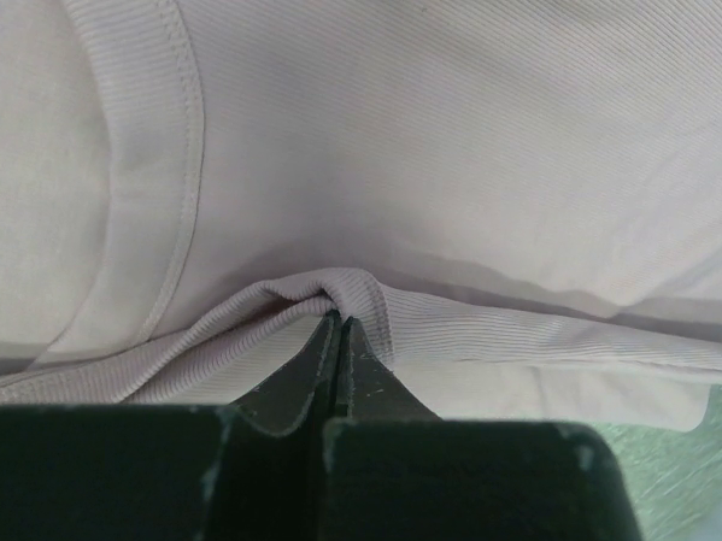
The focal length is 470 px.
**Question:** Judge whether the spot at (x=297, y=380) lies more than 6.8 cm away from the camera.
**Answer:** Yes

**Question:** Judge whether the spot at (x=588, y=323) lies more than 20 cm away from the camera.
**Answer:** Yes

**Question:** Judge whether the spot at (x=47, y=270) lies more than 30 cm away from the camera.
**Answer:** No

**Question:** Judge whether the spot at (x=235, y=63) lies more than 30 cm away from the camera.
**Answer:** No

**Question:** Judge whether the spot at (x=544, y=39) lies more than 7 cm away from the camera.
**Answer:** Yes

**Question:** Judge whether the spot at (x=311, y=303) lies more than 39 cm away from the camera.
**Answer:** No

